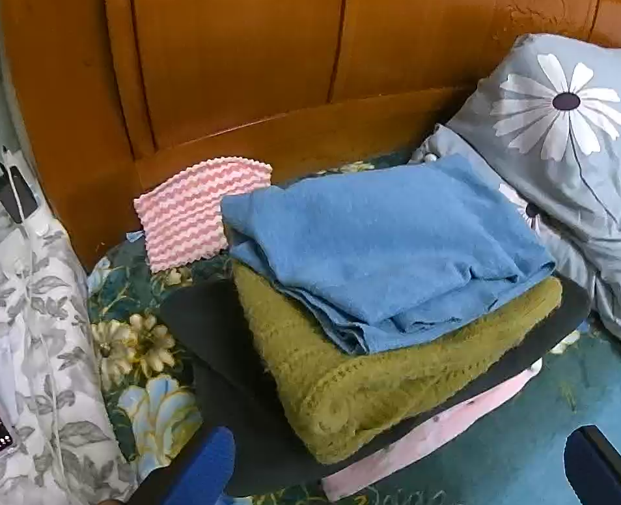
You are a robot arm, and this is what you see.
[request] depth from camera for pixel 254,38
(in inches)
[reply] Looks like 18.2 inches.
[request] Depth reading at pixel 172,496, in inches?
[reply] Estimated at 3.0 inches.
[request] depth of pixel 417,133
(in inches)
[reply] Roughly 28.6 inches from the viewpoint.
[request] How far is pixel 334,57 from me, looking through this camera, in inches?
[reply] It's about 21.1 inches away.
[request] Compare the depth of pixel 69,399 and pixel 497,73. Which is farther?
[reply] I'd go with pixel 497,73.
[request] So how far is pixel 497,73 from pixel 417,133, in inches?
[reply] The distance is about 8.1 inches.
